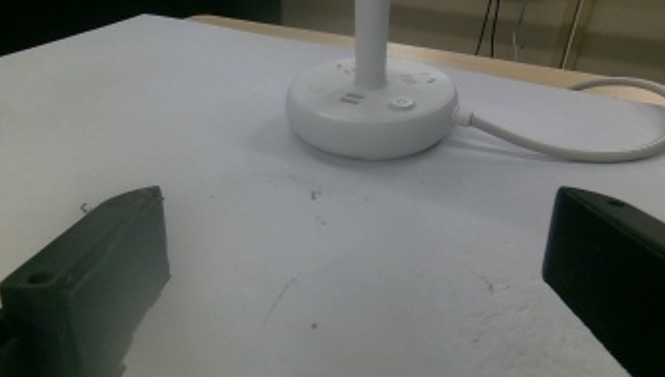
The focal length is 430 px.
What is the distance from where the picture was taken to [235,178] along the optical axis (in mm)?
259

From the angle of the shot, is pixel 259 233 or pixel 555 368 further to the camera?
pixel 259 233

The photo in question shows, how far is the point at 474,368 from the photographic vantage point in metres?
0.158

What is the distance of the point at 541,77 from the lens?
1.387ft

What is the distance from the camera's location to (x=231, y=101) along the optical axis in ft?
1.148

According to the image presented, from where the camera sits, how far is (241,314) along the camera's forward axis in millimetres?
178

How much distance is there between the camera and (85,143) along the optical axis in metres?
0.299

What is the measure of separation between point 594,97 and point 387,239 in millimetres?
234

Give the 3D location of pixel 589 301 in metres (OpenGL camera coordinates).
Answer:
(0.045, -0.020, -0.077)

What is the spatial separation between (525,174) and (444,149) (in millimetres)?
50

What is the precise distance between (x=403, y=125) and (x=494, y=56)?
1343 mm

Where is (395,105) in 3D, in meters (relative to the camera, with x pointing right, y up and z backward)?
(0.038, 0.050, -0.259)

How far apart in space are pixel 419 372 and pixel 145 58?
423 mm

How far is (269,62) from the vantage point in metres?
0.421

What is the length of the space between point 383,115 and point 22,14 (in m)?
0.818

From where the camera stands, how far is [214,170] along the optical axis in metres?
0.266

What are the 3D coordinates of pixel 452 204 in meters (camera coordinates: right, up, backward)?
(0.064, -0.008, -0.233)

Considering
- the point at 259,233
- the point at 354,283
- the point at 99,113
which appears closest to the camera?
the point at 354,283

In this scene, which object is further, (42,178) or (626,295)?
(42,178)

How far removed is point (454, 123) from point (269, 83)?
17.4 centimetres

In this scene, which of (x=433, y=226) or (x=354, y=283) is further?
(x=433, y=226)

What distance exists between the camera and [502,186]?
24.5 cm

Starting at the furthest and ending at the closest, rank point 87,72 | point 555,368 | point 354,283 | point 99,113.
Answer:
point 87,72 → point 99,113 → point 354,283 → point 555,368
